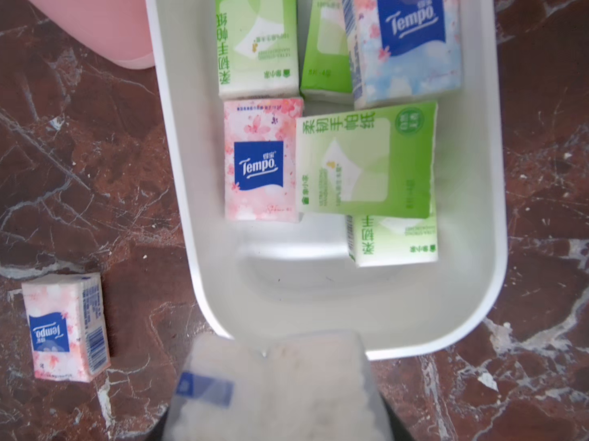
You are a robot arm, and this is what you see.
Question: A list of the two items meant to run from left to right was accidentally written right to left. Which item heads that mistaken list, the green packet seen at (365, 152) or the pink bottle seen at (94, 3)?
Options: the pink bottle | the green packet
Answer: the green packet

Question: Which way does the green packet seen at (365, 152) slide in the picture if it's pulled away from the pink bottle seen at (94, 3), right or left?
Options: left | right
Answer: right

